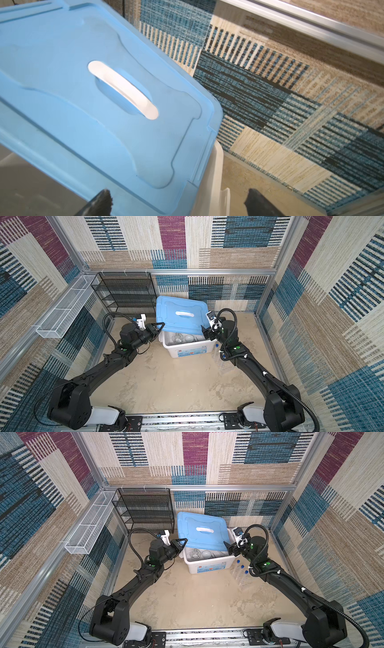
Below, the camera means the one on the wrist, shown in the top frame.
distance from camera to the blue lid near 60,98: 172 millimetres.
in-plane offset from the gripper's centerline to the blue lid near 60,98: Left by 134 millimetres, up by 25 millimetres.
